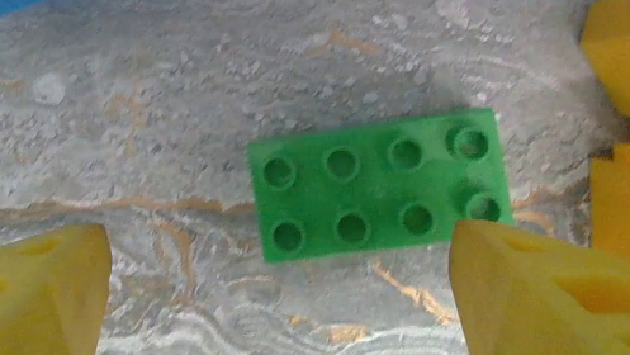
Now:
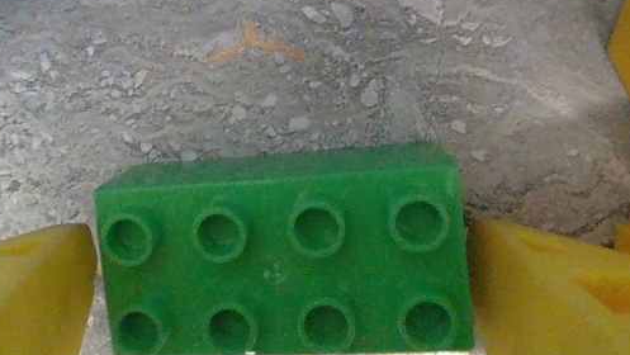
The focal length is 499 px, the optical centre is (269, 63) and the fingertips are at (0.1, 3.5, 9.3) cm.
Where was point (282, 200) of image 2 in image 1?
[381, 139]
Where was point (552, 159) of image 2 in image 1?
[546, 119]
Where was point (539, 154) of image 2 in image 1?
[537, 116]
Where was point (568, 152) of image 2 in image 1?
[557, 114]
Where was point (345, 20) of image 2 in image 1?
[401, 26]
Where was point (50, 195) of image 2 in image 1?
[184, 154]
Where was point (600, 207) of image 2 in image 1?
[580, 152]
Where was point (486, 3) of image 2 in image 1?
[497, 13]
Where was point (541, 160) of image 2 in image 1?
[539, 120]
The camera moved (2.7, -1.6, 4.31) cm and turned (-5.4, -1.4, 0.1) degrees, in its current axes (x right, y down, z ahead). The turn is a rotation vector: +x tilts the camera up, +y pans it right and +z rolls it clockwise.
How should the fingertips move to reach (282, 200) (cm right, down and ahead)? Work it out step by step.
Match in image 1: (381, 139)
Lens distortion: small
Corrected for the turn = (381, 139) rotated by (5.4, 1.4, -0.1) degrees = (393, 92)
Disparity in x = 393 − 282 = 111 px
Pixels from centre = 393 − 269 = 124 px
Depth = (focal length × move right − pixels from centre × move ahead) / disparity = (499 × 2.7 − 124 × 4.31) / 111 = (1347.3 − 534.44) / 111 = 812.86 / 111 = 7.3 cm
Right of the camera = (x − centre x) × depth / focal length = (282 − 269) × 7.3 / 499 = 0.2 cm
Down from the camera = (y − centre y) × depth / focal length = (200 − 63) × 7.3 / 499 = 2.0 cm
From the fingertips = (right, down, depth) − fingertips = (0.2, 2.0, 7.3) − (0.1, 3.5, 9.3) = (0.1, -1.5, -2.0) cm
If I closed now, would that point be between the fingertips? no
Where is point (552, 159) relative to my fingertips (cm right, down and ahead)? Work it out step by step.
Match in image 1: (546, 119)
Lens distortion: small
Corrected for the turn = (546, 119) rotated by (5.4, 1.4, -0.1) degrees = (560, 72)
Disparity in y = 72 − 159 = -87 px
Pixels from centre = 72 − 63 = 9 px
Depth = (focal length × move down − pixels from centre × move ahead) / disparity = (499 × (-1.6) − 9 × 4.31) / (-87) = (-798.4 − 38.79) / (-87) = -837.19 / (-87) = 9.6 cm
Right of the camera = (x − centre x) × depth / focal length = (552 − 269) × 9.6 / 499 = 5.4 cm
Down from the camera = (y − centre y) × depth / focal length = (159 − 63) × 9.6 / 499 = 1.8 cm
From the fingertips = (right, down, depth) − fingertips = (5.4, 1.8, 9.6) − (0.1, 3.5, 9.3) = (5.3, -1.7, 0.3) cm
If I closed now, would that point be between the fingertips? no
